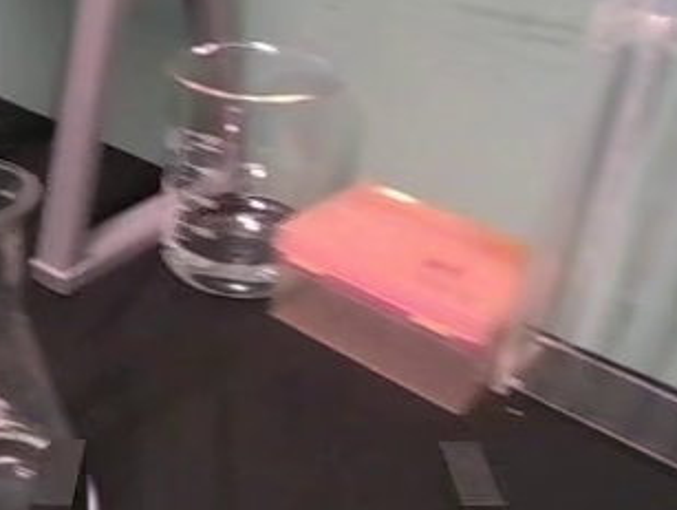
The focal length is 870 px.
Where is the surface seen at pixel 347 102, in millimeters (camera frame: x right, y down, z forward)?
(4, -88, 502)

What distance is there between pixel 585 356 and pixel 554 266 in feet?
0.181

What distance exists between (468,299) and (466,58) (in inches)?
5.10

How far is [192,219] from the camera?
453 mm

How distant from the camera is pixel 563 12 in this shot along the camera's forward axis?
419 millimetres

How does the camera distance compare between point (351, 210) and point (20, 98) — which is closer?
point (351, 210)

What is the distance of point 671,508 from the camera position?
15.12 inches

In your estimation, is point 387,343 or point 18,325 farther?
point 387,343

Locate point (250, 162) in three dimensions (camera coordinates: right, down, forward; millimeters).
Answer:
(-45, -47, 433)

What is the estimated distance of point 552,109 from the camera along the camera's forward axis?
1.446ft

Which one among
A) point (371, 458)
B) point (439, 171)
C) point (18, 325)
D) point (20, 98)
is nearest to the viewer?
point (18, 325)

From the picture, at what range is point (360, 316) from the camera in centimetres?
42.6

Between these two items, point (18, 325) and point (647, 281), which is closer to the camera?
point (18, 325)

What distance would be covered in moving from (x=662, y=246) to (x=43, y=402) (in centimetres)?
30.2

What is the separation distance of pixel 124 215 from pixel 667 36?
0.985ft

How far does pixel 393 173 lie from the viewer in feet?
1.649

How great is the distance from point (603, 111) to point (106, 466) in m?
0.275

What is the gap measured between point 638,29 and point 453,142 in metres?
0.127

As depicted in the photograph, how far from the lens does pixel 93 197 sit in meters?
0.547

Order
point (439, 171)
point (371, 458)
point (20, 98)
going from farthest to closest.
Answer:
point (20, 98) > point (439, 171) > point (371, 458)

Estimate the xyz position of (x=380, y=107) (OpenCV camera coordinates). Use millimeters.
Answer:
(23, -84, 492)

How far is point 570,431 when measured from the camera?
418 mm

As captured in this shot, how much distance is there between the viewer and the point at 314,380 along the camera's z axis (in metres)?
0.421
